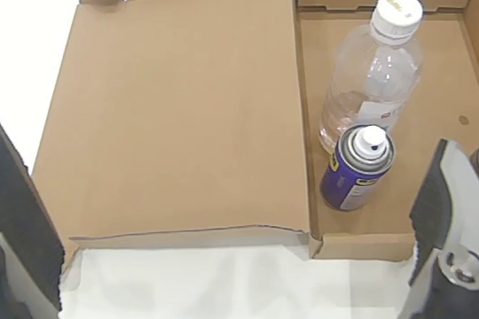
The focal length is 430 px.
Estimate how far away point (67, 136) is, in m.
0.439
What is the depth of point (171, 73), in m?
0.446
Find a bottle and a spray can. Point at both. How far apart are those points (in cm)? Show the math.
Bottle: at (377, 70), depth ≈ 30.3 cm
Spray can: at (361, 158), depth ≈ 31.2 cm
Difference across the image ≈ 6.4 cm
Depth difference = 31.2 - 30.3 = 0.9 cm
Total distance = √(difference across the image² + depth difference²) = √(6.4² + 0.9²) = 6.5 cm
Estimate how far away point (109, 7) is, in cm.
52.4
